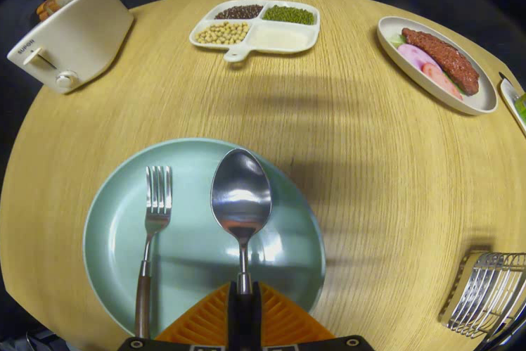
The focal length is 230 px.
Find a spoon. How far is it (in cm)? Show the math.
Pixel: (241, 200)
Edge pixels: (217, 221), (266, 221)
Span in the image = 266 − 217 = 49 px
Physical span ≈ 3.3 cm
Distance = focal length × physical span / span in the image = 230 × 3.3 / 49 = 15.5 cm
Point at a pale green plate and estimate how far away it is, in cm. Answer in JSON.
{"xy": [112, 239], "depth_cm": 18.7}
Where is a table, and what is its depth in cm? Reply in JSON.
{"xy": [387, 198], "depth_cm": 17.6}
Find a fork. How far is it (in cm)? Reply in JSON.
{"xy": [151, 232], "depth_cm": 18.3}
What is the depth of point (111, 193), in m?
0.18
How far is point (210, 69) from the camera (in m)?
0.23
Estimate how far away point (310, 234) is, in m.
0.16
